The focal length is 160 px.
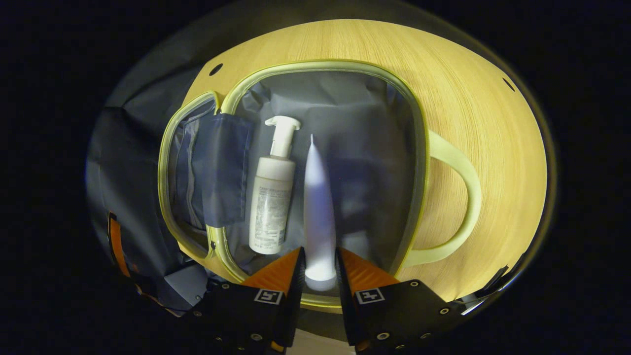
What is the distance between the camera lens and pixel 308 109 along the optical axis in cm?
19.5

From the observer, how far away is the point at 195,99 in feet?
0.610

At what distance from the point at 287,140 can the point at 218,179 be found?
0.352ft

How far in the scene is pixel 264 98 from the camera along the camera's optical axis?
20.0 centimetres

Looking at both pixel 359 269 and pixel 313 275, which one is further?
pixel 313 275

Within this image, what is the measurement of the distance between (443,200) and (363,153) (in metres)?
0.135

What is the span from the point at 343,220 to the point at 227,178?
16.4 centimetres

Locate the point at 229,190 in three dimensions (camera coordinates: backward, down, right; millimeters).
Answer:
(-196, 13, -119)

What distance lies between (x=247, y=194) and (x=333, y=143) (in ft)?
0.497

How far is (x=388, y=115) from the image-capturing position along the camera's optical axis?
155 millimetres

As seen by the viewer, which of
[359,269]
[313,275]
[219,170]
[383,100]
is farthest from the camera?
[219,170]

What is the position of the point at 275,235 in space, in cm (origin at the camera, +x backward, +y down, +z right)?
(-18.6, 7.7, -5.1)

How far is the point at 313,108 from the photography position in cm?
19.3

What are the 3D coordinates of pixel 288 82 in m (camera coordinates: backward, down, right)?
(-0.170, -0.151, -0.036)

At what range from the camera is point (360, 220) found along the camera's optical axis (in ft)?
0.565

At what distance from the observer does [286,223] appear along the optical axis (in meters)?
0.205

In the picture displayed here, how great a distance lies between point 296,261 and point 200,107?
32.0 centimetres

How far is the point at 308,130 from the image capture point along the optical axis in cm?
19.4

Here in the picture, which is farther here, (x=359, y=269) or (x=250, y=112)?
(x=250, y=112)

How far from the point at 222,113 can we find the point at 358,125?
17.9 centimetres

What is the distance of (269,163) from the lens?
0.570 ft

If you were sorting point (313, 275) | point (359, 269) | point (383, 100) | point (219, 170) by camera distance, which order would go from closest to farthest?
point (359, 269) → point (313, 275) → point (383, 100) → point (219, 170)

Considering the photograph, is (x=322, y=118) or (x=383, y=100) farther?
(x=322, y=118)
